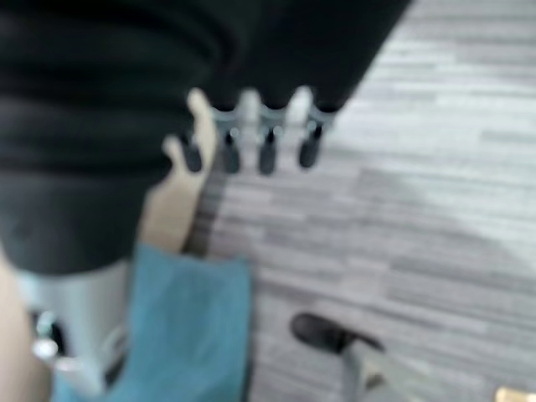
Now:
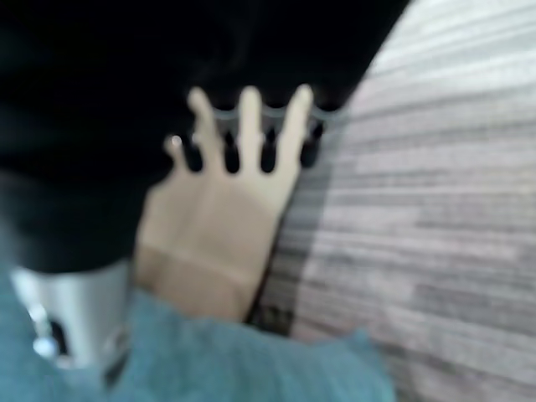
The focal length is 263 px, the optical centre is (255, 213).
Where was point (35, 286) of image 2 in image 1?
moved
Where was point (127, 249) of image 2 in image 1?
on the gripper
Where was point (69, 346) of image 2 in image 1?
on the gripper
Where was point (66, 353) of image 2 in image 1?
on the gripper
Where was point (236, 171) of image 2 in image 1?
on the gripper
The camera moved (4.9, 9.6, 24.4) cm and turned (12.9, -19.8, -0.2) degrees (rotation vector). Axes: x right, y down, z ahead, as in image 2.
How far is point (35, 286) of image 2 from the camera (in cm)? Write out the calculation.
Same point in image 1: it moved, so can't triangulate
Depth by eye ≈ 7.9 cm
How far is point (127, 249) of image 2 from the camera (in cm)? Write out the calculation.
Same point in image 1: it moves with the camera, so can't triangulate
Depth by eye ≈ 9.8 cm
